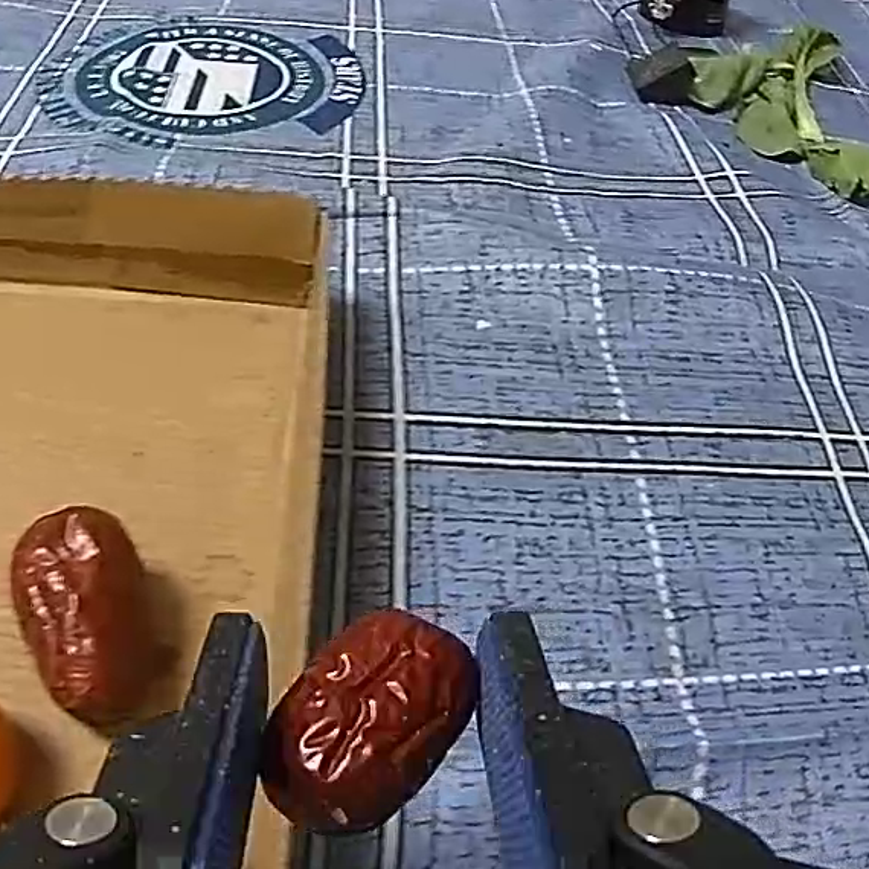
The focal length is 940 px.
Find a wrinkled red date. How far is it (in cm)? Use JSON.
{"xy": [371, 720], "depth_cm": 10.6}
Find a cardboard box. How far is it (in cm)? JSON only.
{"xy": [73, 232], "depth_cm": 28.3}
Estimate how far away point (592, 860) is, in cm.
7.4
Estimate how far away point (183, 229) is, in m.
0.282
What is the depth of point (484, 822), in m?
0.182
